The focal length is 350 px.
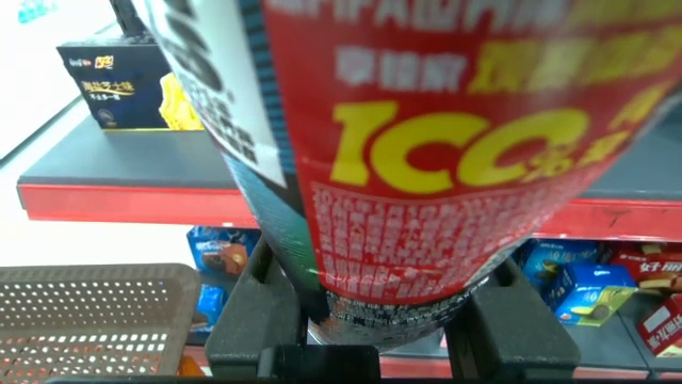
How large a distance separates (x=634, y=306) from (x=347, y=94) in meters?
0.857

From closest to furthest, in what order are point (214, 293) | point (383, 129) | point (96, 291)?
point (383, 129), point (96, 291), point (214, 293)

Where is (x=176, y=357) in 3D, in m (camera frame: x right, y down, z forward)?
(-0.132, 0.131, 0.282)

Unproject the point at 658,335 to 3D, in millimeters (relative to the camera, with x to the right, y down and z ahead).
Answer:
(540, 242, 605)

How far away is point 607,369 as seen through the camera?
1.957 ft

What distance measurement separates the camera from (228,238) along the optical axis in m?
0.656

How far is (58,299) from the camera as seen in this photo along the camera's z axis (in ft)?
1.123

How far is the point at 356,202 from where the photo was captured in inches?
1.68

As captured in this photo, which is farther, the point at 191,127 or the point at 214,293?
the point at 214,293

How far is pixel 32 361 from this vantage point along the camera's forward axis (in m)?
0.347

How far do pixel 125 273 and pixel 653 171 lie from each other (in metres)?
0.540

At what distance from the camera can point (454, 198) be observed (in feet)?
0.134

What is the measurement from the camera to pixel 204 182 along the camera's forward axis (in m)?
0.356

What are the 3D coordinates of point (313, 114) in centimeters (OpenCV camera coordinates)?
(-0.3, -0.8, 3.5)

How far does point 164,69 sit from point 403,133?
405mm

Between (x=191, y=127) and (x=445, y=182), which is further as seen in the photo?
(x=191, y=127)

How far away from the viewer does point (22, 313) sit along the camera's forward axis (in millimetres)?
349

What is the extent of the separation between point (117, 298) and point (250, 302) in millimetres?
342

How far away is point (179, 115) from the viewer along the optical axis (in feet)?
1.325

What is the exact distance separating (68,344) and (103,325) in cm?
3.6

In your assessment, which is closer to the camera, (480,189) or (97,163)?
(480,189)

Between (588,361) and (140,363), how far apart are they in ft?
2.239

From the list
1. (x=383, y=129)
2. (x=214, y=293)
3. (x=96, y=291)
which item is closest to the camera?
(x=383, y=129)
